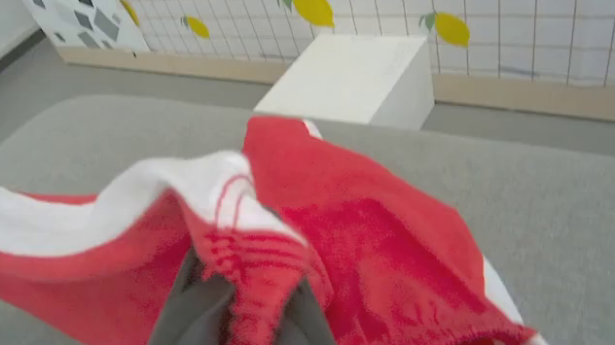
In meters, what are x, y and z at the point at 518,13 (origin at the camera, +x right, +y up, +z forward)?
(0.302, 0.232, 0.755)

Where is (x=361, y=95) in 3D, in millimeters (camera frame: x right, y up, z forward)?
(83, 121, 782)

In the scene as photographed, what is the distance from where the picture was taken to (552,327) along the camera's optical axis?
0.247 metres

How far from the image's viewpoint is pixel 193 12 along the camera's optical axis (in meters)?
1.083

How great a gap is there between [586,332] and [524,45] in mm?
637

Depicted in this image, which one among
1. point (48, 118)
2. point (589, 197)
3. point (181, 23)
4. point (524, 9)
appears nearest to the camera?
point (589, 197)

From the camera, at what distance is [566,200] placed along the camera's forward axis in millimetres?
305

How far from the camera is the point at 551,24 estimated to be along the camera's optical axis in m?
0.748

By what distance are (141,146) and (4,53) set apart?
170.7 cm

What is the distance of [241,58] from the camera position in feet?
3.672

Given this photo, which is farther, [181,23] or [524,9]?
[181,23]

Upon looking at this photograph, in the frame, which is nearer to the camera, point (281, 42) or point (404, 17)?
point (404, 17)

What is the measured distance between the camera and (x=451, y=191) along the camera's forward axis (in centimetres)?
32.8

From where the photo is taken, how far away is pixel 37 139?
54.6cm

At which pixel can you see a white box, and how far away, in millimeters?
[351,80], 819 millimeters

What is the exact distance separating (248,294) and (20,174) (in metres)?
0.507

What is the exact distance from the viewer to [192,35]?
3.775ft

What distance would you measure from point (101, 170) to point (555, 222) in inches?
14.47
